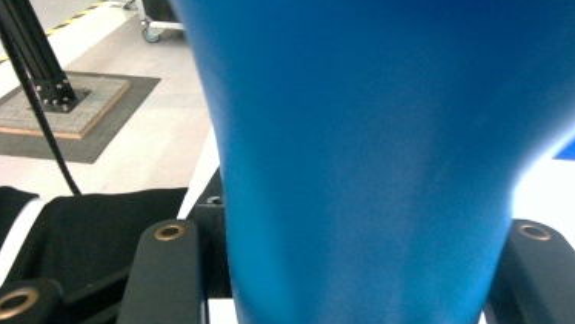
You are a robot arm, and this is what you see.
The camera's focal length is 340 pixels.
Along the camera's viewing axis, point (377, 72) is 1.6 in out.
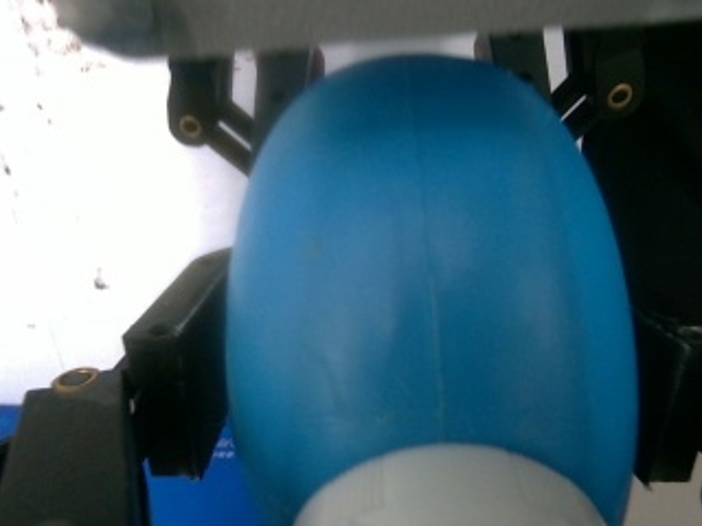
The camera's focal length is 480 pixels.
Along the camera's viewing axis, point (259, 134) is 4.2 in out.
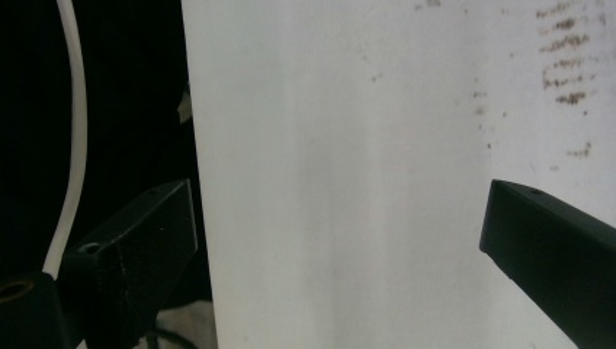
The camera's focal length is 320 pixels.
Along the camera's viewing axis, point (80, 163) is 11.8 in out.
